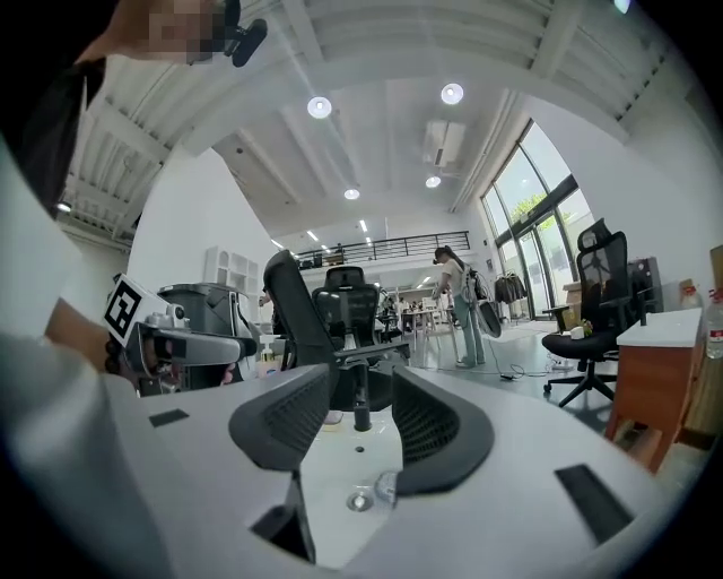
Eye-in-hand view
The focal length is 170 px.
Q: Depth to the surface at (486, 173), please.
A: 395.8 centimetres
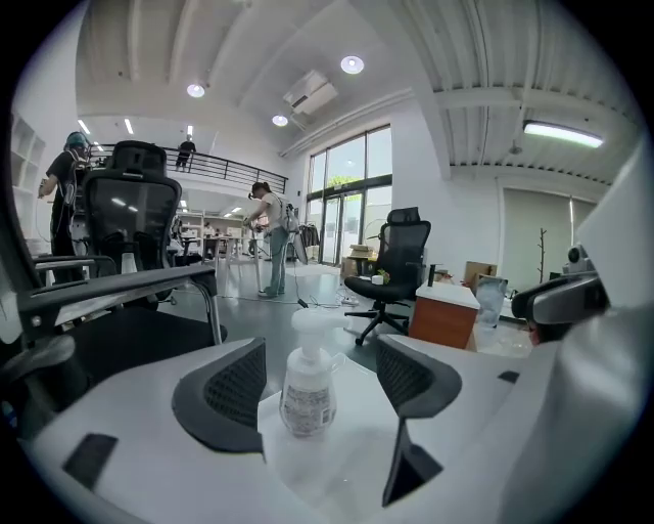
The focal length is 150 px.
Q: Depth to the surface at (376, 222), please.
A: 393.7 centimetres
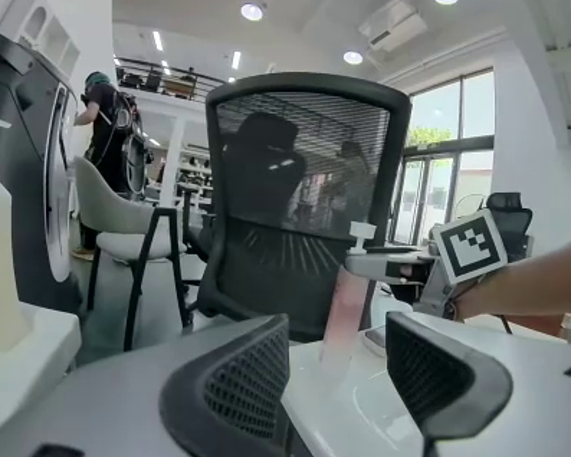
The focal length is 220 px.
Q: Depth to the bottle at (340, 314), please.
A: 30.4 centimetres
